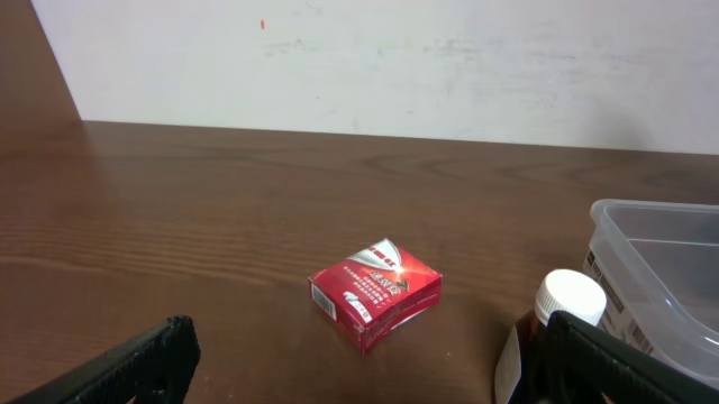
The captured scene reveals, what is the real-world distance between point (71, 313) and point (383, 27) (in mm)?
511

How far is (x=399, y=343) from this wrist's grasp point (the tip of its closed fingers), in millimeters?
205

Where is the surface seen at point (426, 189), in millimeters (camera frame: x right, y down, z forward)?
(84, -18, 481)

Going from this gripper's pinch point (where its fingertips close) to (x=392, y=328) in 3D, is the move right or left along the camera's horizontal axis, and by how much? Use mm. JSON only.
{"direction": "right", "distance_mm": 25}

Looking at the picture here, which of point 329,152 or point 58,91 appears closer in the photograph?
point 329,152

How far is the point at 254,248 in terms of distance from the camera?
375 millimetres

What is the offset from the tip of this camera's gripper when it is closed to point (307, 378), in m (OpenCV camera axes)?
(-0.038, 0.091, 0.162)

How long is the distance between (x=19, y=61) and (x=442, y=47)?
660 millimetres

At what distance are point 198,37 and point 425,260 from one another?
507 mm

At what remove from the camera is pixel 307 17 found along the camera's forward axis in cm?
54.8

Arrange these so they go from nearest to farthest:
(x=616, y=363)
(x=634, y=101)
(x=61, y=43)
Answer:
1. (x=616, y=363)
2. (x=634, y=101)
3. (x=61, y=43)

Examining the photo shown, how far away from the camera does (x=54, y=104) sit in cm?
62.7

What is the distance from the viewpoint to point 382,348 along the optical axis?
0.280 m

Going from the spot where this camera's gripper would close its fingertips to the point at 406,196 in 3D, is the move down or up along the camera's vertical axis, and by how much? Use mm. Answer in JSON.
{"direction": "up", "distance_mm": 42}

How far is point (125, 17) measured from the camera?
575 millimetres

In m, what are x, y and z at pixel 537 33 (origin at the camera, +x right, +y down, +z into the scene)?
(0.255, -0.248, 0.527)

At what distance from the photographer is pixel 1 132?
552 millimetres

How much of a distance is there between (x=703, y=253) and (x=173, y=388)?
40.7cm

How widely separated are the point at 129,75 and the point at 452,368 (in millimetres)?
684

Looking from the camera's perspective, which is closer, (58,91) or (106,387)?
(106,387)

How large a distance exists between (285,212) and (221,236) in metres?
0.076

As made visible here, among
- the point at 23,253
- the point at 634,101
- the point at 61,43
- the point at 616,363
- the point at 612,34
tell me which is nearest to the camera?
the point at 616,363

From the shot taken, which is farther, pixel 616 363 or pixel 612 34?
pixel 612 34

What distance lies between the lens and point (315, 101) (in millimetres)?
616

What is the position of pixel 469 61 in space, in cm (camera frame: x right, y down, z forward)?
(16.4, -21.8, 55.7)

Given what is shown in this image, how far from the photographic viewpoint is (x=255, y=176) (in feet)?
1.646

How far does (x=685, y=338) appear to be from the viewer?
0.197 metres
